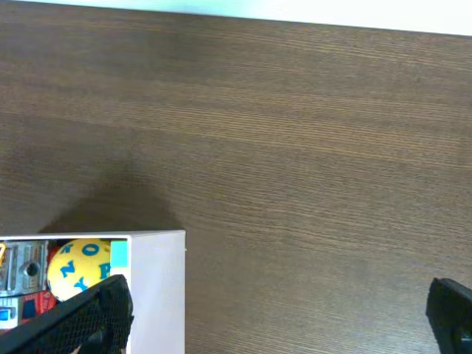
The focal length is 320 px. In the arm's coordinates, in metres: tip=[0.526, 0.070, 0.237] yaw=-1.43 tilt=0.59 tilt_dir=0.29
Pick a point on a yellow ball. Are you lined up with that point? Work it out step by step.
Yellow ball: at (80, 265)
Where the gripper would land: (306, 245)
Gap right in the picture ~ -0.205 m
Gap up in the picture ~ -0.019 m
Picture right, in the arm's axes = (cos(yaw), sin(yaw)) = (cos(-1.43), sin(-1.43)) = (0.140, -0.990)
Picture up, in the arm's axes = (-sin(yaw), cos(yaw)) = (0.990, 0.140)
Move = gap right * picture right + gap up * picture up = -0.205 * (0.140, -0.990) + (-0.019) * (0.990, 0.140) = (-0.048, 0.200) m
Goal = tip + move = (0.526, 0.070) + (-0.048, 0.200) = (0.478, 0.270) m
Distance to move = sqrt((-0.048)**2 + 0.200**2) = 0.206 m
Lined up (within 0.02 m)? 0.206 >= 0.02, so no
